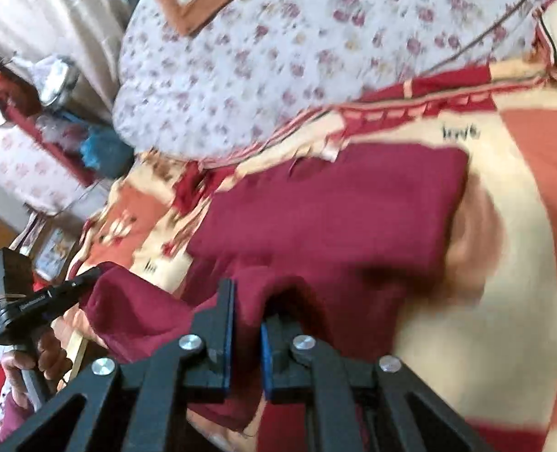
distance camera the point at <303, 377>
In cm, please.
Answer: approx. 7.2 cm
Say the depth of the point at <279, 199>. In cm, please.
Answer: approx. 35.9 cm
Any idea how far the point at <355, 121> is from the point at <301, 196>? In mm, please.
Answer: approx. 185 mm
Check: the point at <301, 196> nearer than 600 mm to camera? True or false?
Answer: true
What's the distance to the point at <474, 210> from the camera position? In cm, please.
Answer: approx. 20.8 cm
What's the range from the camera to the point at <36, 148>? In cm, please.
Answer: approx. 107.9 cm
